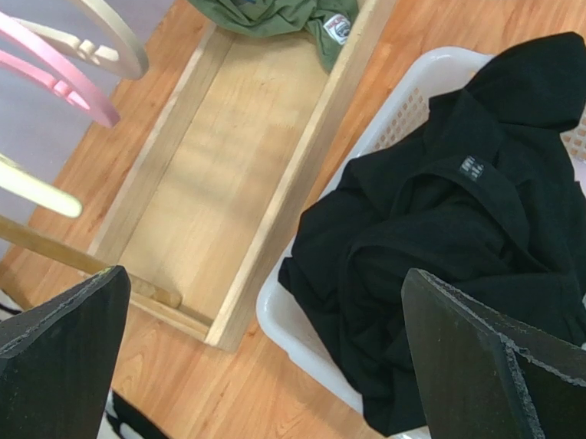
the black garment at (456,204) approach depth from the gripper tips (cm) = 17.2
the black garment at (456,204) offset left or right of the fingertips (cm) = 14.3 right
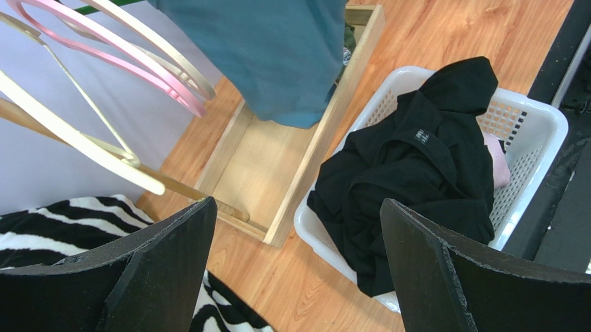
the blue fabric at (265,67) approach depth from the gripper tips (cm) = 38.7
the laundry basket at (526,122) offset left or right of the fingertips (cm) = 33.2 right
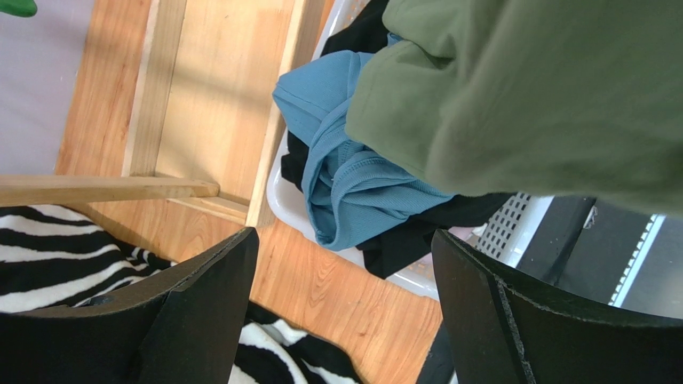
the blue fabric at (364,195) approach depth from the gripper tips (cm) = 11.5
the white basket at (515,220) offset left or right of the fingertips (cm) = 16.4 right
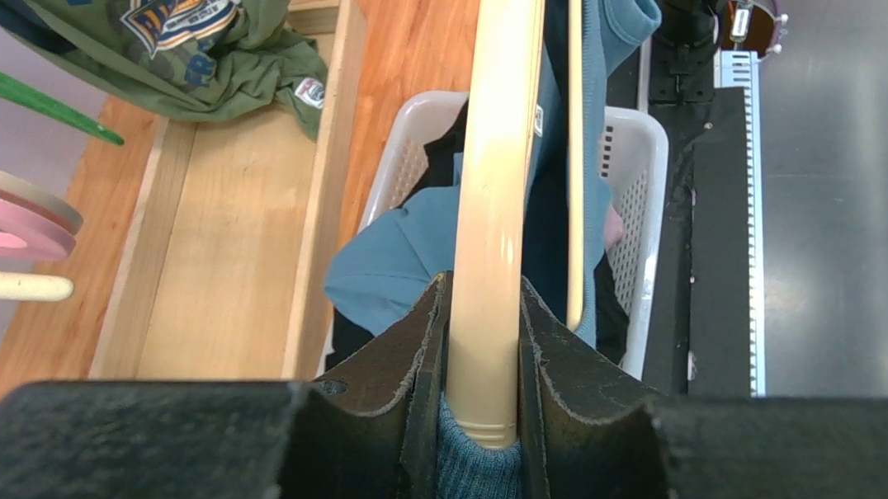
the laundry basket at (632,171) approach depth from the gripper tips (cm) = 30.0
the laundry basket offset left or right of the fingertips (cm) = 14.5 right
